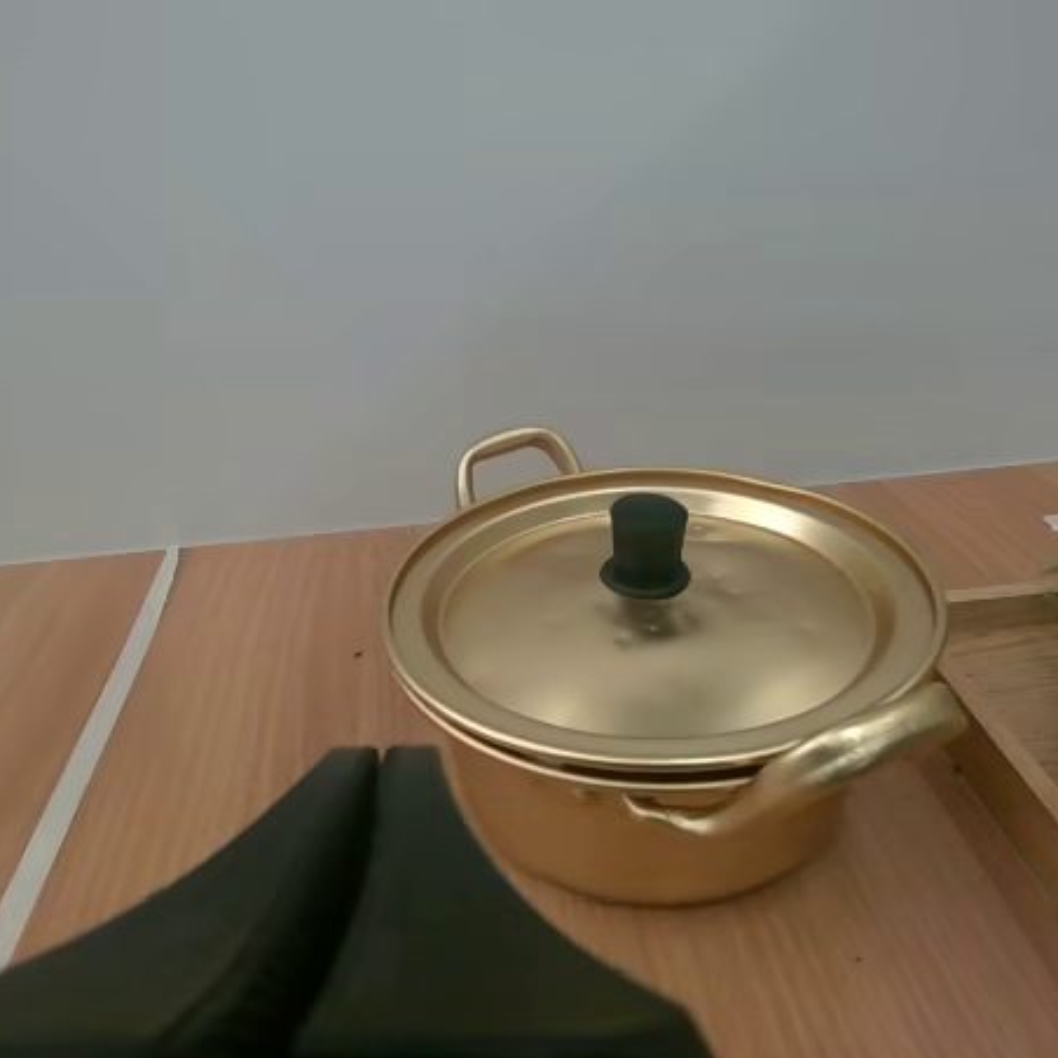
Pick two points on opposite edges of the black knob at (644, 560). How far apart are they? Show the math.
True span ≈ 3.1 cm
Opposite edges: (644, 495), (644, 598)
Apparent span = 598 − 495 = 103 px
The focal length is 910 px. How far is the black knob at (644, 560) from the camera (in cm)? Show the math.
Depth = focal length × true span / apparent span = 910 × 3.1 / 103 = 27.4 cm
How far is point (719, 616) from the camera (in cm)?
26.9
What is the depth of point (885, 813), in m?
0.295
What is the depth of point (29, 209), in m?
0.406
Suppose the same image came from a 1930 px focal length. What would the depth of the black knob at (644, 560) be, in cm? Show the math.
Depth = focal length × true span / apparent span = 1930 × 3.1 / 103 = 58.1 cm
